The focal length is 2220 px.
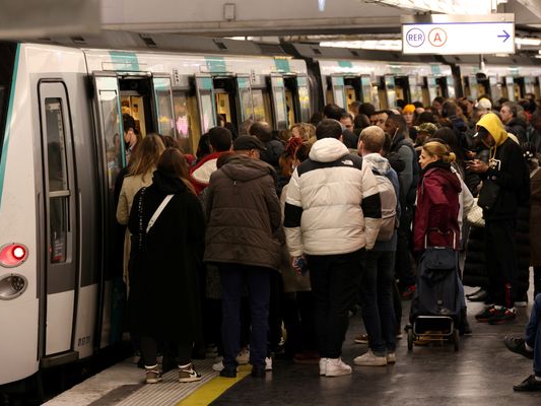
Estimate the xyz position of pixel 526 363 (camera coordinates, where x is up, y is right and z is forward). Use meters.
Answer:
(-1.16, 1.85, 16.03)

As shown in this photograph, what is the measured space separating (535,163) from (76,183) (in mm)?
6547

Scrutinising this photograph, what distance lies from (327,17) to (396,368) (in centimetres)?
2153

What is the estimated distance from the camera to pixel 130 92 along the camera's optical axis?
62.8ft

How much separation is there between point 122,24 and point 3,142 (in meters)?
22.9

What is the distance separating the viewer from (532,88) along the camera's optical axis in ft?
204

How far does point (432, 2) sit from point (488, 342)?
14.3 meters

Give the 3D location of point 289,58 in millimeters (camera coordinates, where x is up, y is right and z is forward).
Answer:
(1955, 261, 29952)

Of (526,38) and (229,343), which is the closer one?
(229,343)

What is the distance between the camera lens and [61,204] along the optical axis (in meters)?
14.9

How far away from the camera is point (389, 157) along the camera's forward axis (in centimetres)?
1959

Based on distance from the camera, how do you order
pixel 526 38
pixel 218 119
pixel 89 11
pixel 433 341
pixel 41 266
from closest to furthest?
pixel 89 11, pixel 41 266, pixel 433 341, pixel 218 119, pixel 526 38

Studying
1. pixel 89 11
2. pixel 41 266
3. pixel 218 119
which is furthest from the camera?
pixel 218 119

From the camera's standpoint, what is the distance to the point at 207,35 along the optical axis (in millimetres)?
45287

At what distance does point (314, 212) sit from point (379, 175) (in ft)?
3.85

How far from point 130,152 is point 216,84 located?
259 inches

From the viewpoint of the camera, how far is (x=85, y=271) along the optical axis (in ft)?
50.3

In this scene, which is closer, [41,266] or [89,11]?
[89,11]

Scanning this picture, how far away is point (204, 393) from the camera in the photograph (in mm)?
14331

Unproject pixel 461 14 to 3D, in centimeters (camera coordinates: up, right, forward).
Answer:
(273, 277, 3213)

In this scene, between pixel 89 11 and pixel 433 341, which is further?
pixel 433 341

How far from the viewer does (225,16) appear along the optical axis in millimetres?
36569

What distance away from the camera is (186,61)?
21646 millimetres
